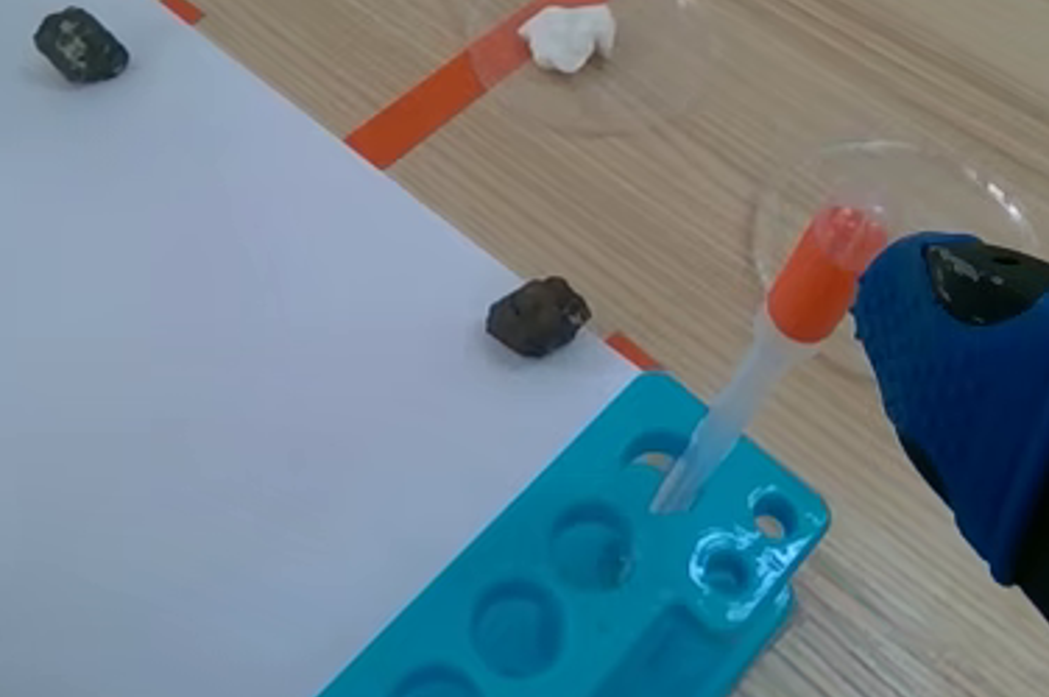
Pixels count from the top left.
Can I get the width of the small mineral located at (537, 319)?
2.6cm
